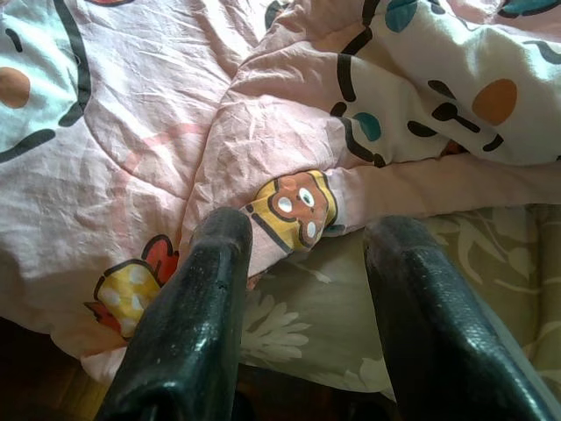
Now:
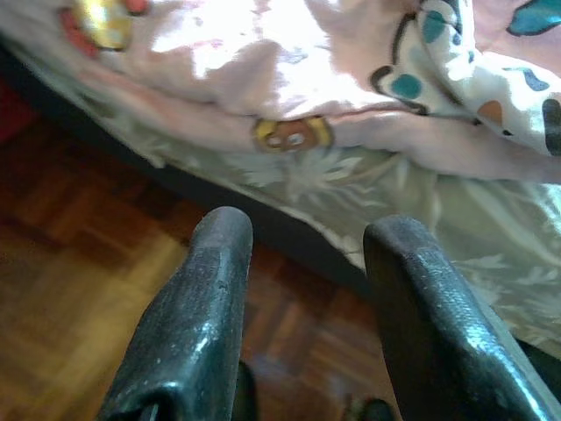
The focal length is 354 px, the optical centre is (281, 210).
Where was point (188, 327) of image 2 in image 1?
on the gripper
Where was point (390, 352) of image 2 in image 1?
on the gripper
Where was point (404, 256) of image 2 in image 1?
on the gripper
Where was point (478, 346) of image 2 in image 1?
on the gripper
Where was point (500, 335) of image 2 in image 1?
on the gripper
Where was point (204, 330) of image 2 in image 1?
on the gripper
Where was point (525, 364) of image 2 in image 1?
on the gripper
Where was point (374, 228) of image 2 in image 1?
on the gripper
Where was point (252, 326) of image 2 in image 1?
out of view
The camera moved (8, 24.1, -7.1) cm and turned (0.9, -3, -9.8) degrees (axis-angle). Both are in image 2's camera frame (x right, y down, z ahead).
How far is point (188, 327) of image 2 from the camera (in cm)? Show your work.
Same point in image 1: it moves with the camera, so can't triangulate
Estimated depth ≈ 5.6 cm
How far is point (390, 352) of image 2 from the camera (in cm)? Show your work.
Same point in image 1: it moves with the camera, so can't triangulate
Estimated depth ≈ 8.2 cm
